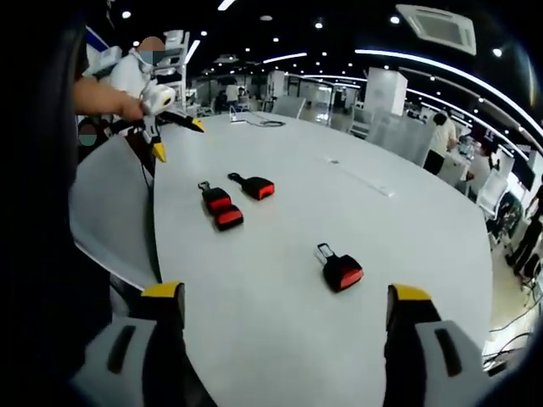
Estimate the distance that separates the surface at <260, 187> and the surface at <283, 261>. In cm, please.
About 18 centimeters
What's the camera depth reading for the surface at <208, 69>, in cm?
About 477 centimeters
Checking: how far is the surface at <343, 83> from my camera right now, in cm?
About 493 centimeters
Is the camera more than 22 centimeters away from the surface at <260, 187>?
Yes
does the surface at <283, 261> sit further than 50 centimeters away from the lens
No
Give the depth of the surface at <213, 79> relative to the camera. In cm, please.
About 512 centimeters
